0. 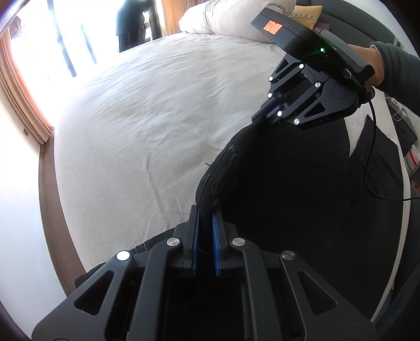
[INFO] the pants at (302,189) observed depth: 156 mm
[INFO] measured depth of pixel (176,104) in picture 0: 275 mm
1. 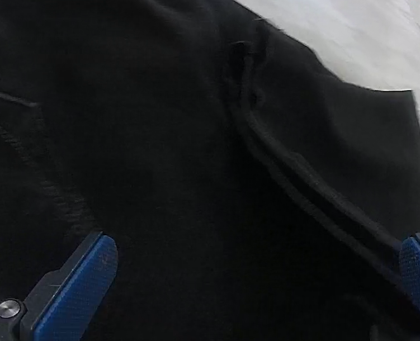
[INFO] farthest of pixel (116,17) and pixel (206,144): pixel (206,144)
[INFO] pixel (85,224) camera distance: 137 mm
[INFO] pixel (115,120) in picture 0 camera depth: 270 mm
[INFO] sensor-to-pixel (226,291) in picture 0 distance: 107 mm
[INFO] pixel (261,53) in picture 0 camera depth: 496 mm
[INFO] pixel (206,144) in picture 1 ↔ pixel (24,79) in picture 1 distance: 97 mm
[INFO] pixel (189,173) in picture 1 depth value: 171 mm
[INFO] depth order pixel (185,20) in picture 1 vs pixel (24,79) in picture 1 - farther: pixel (185,20) in picture 1
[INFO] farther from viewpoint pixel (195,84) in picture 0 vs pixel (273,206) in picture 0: pixel (195,84) in picture 0
